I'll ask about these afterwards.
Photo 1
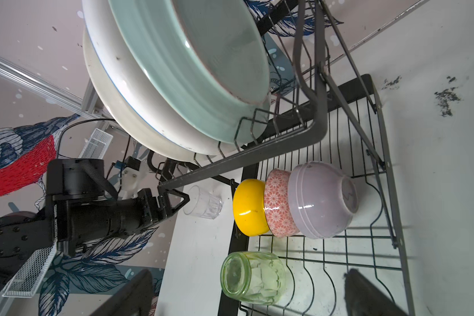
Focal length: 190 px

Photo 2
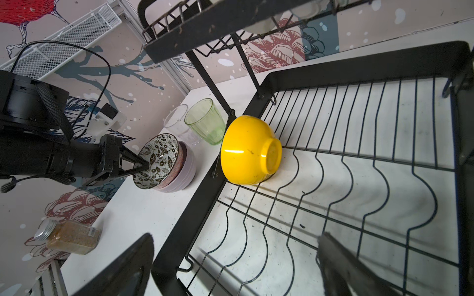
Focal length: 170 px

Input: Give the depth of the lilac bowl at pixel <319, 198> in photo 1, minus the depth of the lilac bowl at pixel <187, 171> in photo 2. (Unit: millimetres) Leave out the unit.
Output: -105
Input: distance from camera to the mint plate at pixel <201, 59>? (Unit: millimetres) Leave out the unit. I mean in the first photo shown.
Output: 146
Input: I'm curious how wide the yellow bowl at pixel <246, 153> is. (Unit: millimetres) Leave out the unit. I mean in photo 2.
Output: 93
